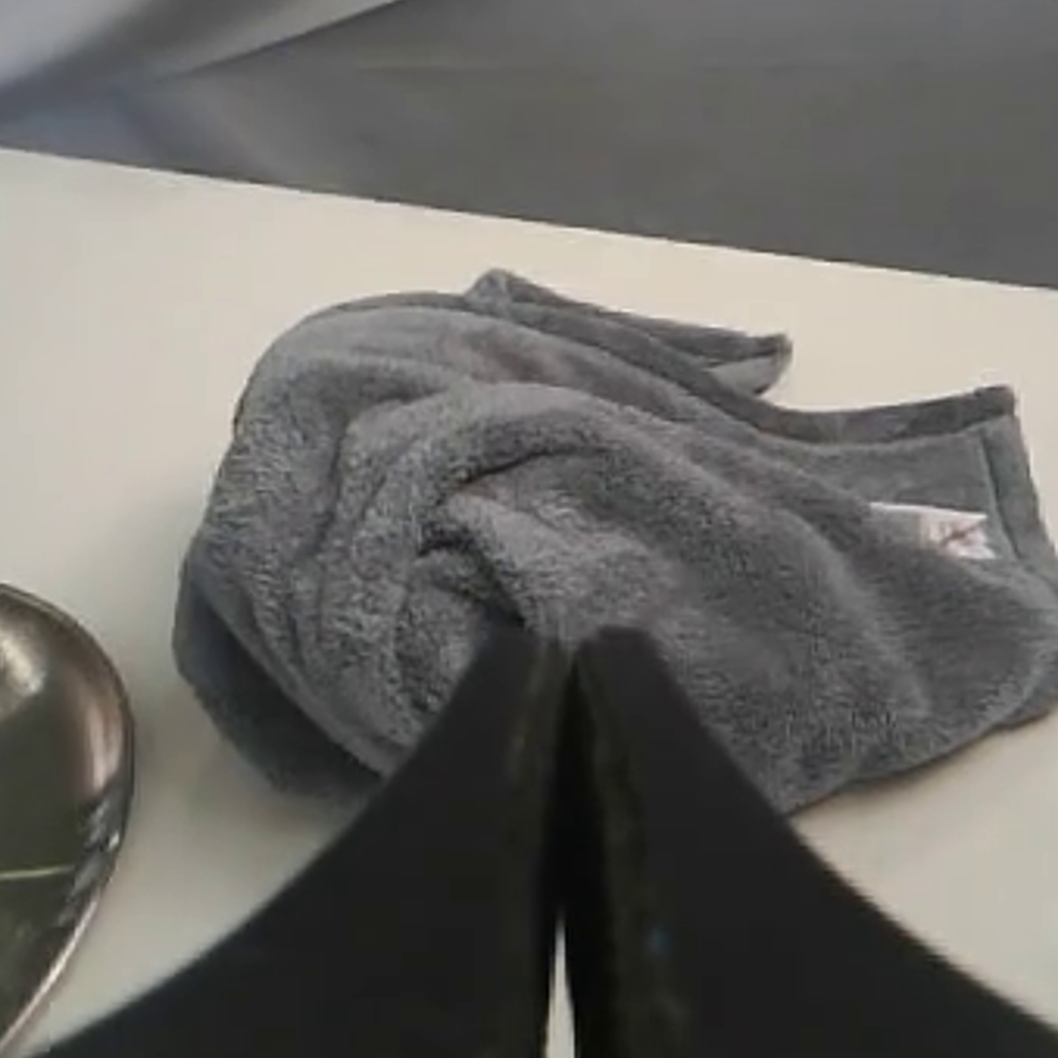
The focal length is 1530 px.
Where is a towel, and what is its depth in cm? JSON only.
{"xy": [457, 469], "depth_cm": 44.4}
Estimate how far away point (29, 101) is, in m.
1.48
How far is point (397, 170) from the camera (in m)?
1.34
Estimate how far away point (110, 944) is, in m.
0.47
